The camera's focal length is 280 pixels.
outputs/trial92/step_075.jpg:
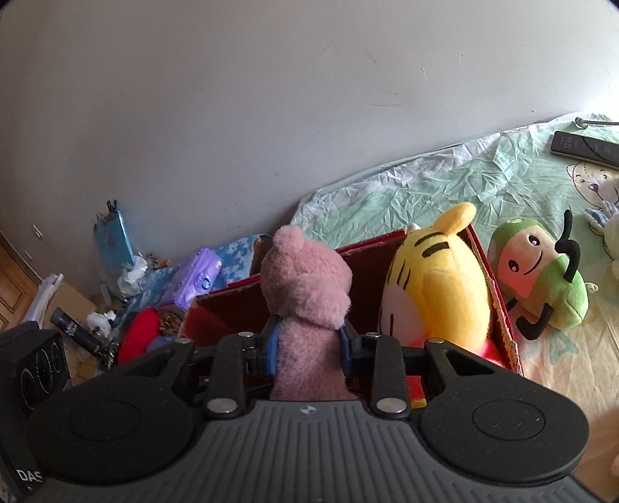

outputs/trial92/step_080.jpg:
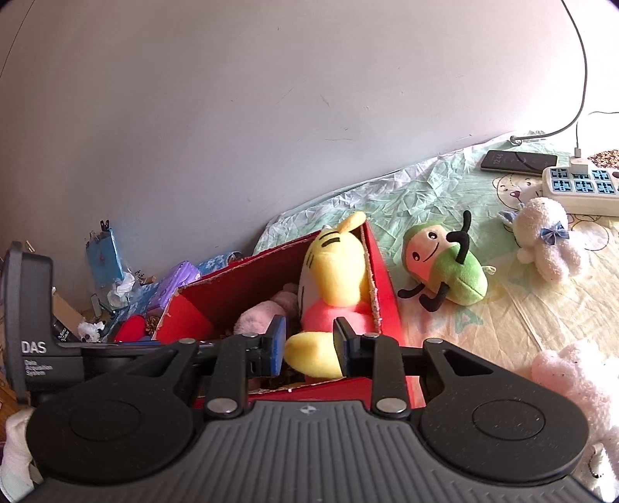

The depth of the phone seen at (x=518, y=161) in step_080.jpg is 430 mm.
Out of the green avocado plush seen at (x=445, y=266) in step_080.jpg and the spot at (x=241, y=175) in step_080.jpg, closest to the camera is the green avocado plush seen at (x=445, y=266) in step_080.jpg.
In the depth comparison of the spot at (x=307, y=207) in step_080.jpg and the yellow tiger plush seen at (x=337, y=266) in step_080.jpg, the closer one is the yellow tiger plush seen at (x=337, y=266) in step_080.jpg.
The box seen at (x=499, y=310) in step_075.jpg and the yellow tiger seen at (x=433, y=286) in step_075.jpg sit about 45 mm from each other.
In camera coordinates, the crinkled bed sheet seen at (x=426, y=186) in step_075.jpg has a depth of 459 mm.
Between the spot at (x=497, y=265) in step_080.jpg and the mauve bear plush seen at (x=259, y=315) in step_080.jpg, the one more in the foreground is the mauve bear plush seen at (x=259, y=315) in step_080.jpg.
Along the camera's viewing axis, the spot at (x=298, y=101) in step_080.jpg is 571 mm out.
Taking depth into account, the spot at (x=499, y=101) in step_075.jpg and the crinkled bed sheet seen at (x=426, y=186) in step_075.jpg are 245 mm apart.
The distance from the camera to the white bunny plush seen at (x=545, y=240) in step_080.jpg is 255 mm.
